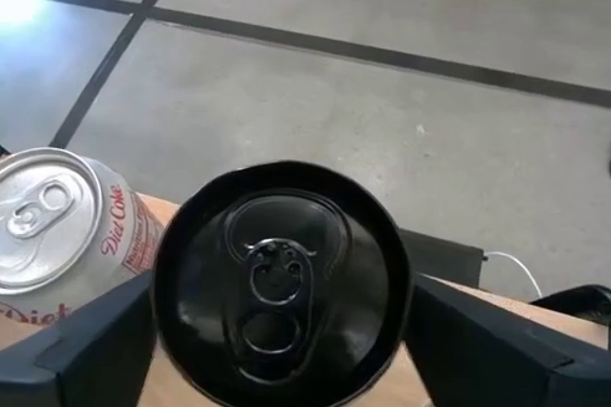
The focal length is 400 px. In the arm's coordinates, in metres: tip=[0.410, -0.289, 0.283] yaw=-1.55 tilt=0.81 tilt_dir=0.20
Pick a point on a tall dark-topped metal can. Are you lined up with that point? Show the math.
Tall dark-topped metal can: at (276, 286)
Where the gripper would land, going straight down: (286, 291)
Offset right in the picture ≈ 0.000 m
Offset up in the picture ≈ -0.005 m
Picture right, in the arm's axes = (cos(yaw), sin(yaw)) = (cos(-1.55), sin(-1.55)) = (0.021, -1.000)
Picture up, in the arm's axes = (-sin(yaw), cos(yaw)) = (1.000, 0.021)
Move = offset right × picture right + offset up × picture up = 0.000 × (0.021, -1.000) + (-0.005) × (1.000, 0.021) = (-0.005, 0.000) m
Goal = tip + move = (0.410, -0.289) + (-0.005, 0.000) = (0.405, -0.289) m
Length of the move = √((-0.005)² + 0.000²) = 0.005 m
Lined up (within 0.02 m)? 0.005 < 0.02, so yes
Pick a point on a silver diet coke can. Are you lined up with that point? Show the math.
Silver diet coke can: at (41, 230)
Where the gripper would land, going straight down: (286, 291)
Offset right in the picture ≈ -0.081 m
Offset up in the picture ≈ 0.025 m
Picture right, in the arm's axes = (cos(yaw), sin(yaw)) = (cos(-1.55), sin(-1.55)) = (0.021, -1.000)
Picture up, in the arm's axes = (-sin(yaw), cos(yaw)) = (1.000, 0.021)
Move = offset right × picture right + offset up × picture up = -0.081 × (0.021, -1.000) + 0.025 × (1.000, 0.021) = (0.023, 0.082) m
Goal = tip + move = (0.410, -0.289) + (0.023, 0.082) = (0.433, -0.207) m
Length of the move = √(0.023² + 0.082²) = 0.085 m
Lined up (within 0.02 m)? 0.085 ≥ 0.02, so no
